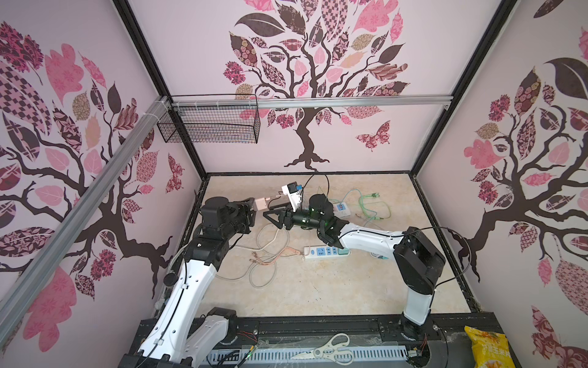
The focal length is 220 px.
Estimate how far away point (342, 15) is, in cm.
73.1
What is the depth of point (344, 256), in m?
0.91
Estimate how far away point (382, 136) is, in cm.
113.3
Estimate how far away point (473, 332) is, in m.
0.72
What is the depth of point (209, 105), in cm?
92.1
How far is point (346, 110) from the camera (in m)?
1.01
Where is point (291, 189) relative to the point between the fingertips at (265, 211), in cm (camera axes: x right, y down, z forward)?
8.9, -7.4, -5.0
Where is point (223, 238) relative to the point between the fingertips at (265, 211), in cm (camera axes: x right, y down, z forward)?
-7.5, 5.1, -20.7
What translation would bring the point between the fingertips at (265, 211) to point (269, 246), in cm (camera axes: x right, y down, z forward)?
-1.7, 16.4, 19.5
